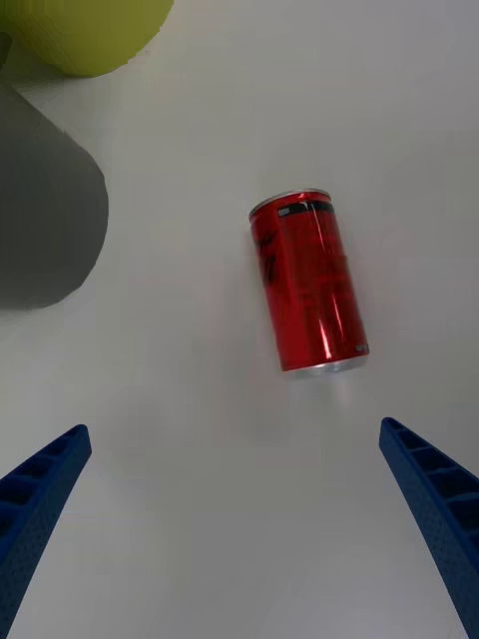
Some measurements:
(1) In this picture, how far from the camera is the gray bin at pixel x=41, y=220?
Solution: 0.257m or so.
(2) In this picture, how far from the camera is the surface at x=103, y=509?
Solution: 0.309m or so.
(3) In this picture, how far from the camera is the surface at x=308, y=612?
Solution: 0.250m or so.
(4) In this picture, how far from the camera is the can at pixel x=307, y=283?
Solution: 0.218m or so.
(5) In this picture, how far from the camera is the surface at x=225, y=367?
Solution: 0.282m or so.
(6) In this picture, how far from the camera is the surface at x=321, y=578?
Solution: 0.248m or so.
